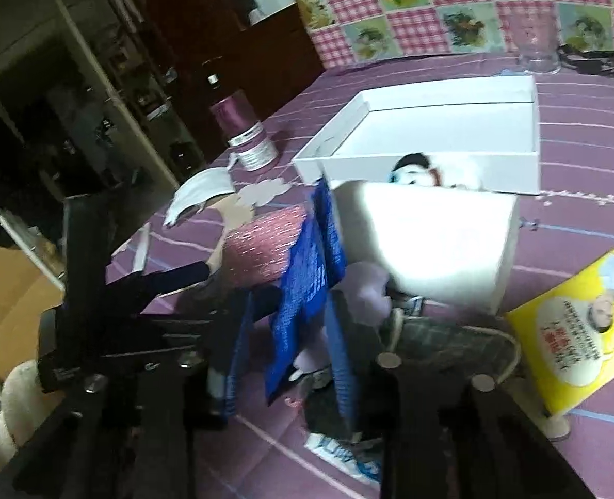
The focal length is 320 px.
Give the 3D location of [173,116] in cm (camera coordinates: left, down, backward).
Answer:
(117.6, -116.1, -245.3)

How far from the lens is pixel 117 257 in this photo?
50.5cm

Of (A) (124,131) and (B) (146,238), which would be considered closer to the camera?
(B) (146,238)

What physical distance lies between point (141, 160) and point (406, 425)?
259.7 centimetres

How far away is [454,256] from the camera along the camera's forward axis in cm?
15.8

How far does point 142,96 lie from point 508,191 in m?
2.78

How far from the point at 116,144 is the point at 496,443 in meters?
3.56

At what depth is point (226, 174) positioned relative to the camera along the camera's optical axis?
538 millimetres

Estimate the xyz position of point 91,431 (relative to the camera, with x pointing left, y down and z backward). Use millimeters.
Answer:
(46, 42, -50)

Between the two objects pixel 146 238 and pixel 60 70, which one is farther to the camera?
pixel 60 70

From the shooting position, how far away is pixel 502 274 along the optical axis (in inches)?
6.01

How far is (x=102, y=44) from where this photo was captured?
6.089 ft

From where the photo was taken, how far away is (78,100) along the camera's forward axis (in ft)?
7.72

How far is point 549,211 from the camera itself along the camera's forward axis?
19.7cm

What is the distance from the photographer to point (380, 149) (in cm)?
37.1

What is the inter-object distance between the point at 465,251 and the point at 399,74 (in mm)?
556
